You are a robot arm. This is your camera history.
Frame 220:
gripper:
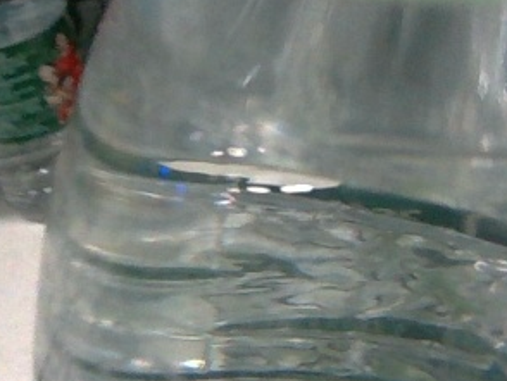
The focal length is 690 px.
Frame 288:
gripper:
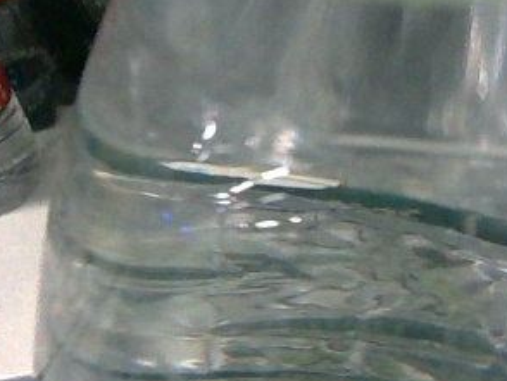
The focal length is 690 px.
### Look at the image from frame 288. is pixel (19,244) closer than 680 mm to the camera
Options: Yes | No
Yes

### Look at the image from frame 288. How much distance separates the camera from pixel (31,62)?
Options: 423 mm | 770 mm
423 mm

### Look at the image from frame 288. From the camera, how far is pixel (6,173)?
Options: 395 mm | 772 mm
395 mm

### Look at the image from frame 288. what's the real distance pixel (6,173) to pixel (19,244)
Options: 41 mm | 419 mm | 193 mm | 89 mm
41 mm

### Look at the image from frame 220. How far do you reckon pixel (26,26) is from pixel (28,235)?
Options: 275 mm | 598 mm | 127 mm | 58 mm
127 mm

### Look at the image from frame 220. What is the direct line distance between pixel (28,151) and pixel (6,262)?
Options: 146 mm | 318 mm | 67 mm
67 mm

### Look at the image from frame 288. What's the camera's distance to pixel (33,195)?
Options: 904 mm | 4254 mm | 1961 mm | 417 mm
417 mm

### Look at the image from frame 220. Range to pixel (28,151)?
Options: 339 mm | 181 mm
339 mm

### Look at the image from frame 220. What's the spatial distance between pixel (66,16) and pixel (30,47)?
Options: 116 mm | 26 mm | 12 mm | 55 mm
26 mm

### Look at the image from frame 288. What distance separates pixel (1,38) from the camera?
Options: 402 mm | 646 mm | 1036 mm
402 mm

